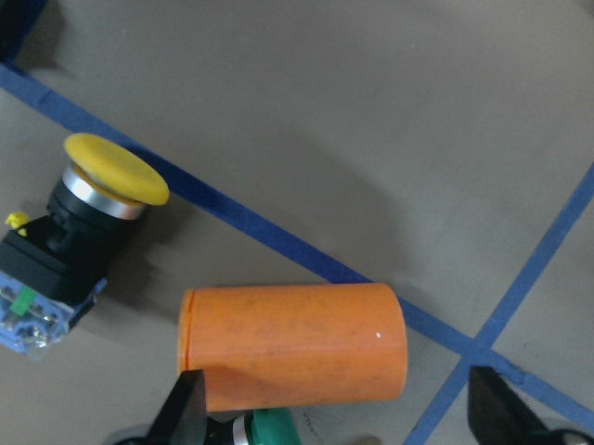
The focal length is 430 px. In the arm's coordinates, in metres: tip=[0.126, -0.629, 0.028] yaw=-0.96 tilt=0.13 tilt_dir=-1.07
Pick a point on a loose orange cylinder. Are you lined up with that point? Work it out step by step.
Loose orange cylinder: pixel (291, 342)
Where the gripper would land: (332, 378)
Offset right in the picture: about -0.015 m
Offset up in the picture: about 0.017 m
Picture right, in the arm's axes = (cos(yaw), sin(yaw)) = (cos(-0.96), sin(-0.96)) = (0.574, -0.819)
Picture up, in the arm's axes = (-sin(yaw), cos(yaw)) = (0.819, 0.574)
Move = offset right * picture right + offset up * picture up = -0.015 * (0.574, -0.819) + 0.017 * (0.819, 0.574) = (0.005, 0.022) m
New position = tip + move = (0.126, -0.629) + (0.005, 0.022) = (0.131, -0.607) m
Distance to move = sqrt(0.005^2 + 0.022^2) = 0.023 m
Lined up (within 0.02 m)? 0.023 >= 0.02, so no
